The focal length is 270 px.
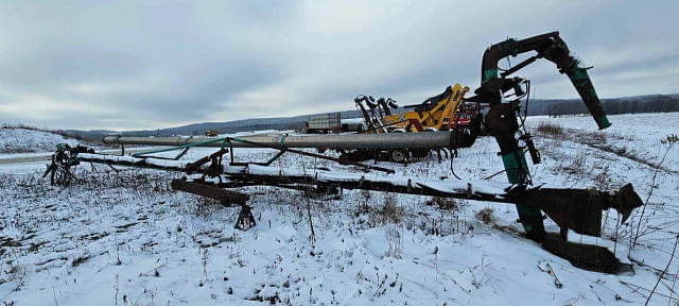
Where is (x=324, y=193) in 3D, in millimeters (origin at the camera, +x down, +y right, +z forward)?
(764, -288, 5082)

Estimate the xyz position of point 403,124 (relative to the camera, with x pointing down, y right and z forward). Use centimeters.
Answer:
(-127, 291, 1230)

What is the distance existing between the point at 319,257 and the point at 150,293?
1.53m

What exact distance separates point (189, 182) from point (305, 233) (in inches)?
86.9

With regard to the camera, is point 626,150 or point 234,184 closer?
point 234,184

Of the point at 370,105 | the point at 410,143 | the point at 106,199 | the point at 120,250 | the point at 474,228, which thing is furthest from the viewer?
the point at 370,105

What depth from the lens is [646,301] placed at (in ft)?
7.08

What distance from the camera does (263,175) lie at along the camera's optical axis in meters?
4.58

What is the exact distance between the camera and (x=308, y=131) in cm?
2986

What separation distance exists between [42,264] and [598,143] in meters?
21.3

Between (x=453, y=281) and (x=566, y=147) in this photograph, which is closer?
(x=453, y=281)

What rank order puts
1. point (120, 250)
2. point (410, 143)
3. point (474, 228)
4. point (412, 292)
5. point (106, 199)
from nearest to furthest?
point (412, 292) < point (120, 250) < point (474, 228) < point (410, 143) < point (106, 199)

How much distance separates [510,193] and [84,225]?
592 cm

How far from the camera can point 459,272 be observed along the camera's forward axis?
8.61 feet

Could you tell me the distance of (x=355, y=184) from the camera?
4.04 m

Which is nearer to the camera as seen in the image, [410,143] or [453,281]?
[453,281]

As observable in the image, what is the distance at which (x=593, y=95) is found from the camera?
3318 mm

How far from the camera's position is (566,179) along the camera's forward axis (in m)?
6.61

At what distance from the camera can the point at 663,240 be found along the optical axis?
3387mm

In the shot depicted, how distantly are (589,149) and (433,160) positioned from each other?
733 cm

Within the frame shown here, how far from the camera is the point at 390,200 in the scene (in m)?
5.15

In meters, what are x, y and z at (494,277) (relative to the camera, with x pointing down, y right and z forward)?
(1.17, 1.46, 2.55)

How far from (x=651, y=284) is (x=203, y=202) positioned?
5961mm
